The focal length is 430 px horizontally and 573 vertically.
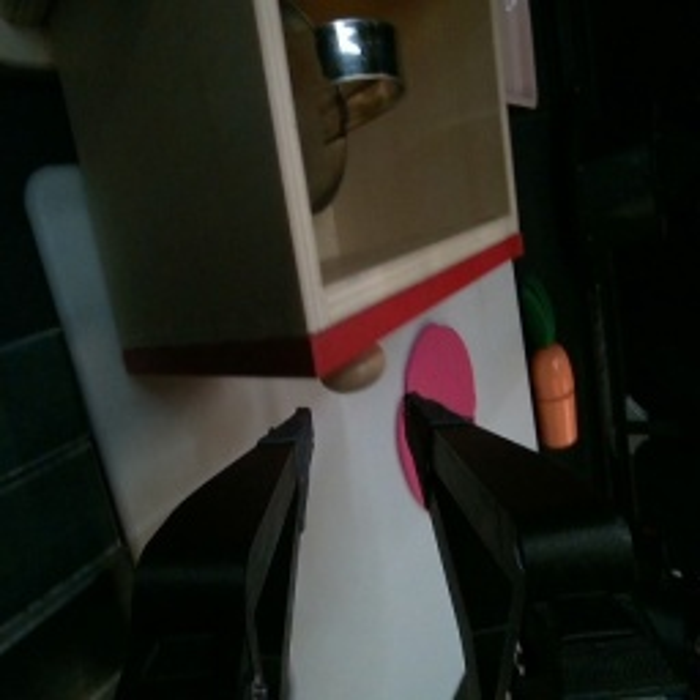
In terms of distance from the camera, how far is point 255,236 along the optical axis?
72 mm

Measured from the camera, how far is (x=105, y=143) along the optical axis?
112 mm

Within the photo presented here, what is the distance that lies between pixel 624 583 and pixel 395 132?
0.139 metres

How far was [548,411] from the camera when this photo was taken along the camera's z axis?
0.420 metres

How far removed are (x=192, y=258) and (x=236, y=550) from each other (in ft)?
0.150

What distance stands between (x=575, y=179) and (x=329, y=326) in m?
0.535

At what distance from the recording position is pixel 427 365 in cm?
26.7

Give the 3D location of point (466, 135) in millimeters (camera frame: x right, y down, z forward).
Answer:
(40, -58, 150)

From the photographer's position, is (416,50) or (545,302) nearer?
(416,50)

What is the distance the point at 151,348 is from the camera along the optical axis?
0.116m

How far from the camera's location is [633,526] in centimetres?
81.7

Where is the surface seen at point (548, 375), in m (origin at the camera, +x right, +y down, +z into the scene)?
(0.190, 0.014, 0.413)

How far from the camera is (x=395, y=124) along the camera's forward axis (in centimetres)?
16.7

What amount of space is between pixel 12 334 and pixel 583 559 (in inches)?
5.86

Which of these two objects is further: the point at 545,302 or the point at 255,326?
the point at 545,302

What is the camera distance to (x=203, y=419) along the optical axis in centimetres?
16.0

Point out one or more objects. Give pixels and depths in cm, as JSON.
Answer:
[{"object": "drawer", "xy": [414, 209], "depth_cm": 17.0}, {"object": "cutter", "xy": [365, 45], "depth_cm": 11.1}]

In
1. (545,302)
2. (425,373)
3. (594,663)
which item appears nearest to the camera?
(594,663)
